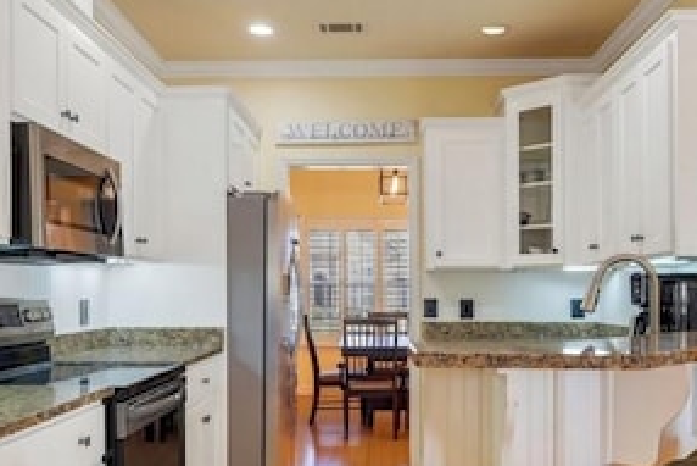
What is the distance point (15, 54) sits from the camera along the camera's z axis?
2.32 m

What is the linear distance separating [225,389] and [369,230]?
474cm

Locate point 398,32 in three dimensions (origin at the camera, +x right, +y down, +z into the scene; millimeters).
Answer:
(298, -1150, 4369)

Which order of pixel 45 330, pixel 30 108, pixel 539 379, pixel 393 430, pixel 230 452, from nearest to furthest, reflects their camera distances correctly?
1. pixel 539 379
2. pixel 30 108
3. pixel 45 330
4. pixel 230 452
5. pixel 393 430

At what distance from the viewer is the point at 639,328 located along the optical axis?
3.42 m

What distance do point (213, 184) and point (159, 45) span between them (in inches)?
49.3

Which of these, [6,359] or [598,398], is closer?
[598,398]

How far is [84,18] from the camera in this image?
2.84 meters

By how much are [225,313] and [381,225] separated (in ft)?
15.3

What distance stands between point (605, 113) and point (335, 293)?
5.01 meters

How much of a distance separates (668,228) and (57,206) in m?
2.30

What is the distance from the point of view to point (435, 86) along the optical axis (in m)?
4.95

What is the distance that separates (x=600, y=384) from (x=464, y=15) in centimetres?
288

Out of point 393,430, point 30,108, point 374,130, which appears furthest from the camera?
point 393,430

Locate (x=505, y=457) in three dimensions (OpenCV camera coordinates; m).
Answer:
(0.36, 0.52, 1.61)

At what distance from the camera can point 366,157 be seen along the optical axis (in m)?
4.91

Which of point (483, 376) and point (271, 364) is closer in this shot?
point (483, 376)

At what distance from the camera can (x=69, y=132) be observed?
2.76 meters

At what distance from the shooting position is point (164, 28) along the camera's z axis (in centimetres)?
436

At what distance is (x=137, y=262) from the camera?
3810 mm

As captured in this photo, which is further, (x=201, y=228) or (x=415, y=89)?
(x=415, y=89)

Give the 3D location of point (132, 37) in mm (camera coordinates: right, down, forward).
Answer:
(-1257, -1117, 4401)

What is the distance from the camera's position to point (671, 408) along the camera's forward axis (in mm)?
1696
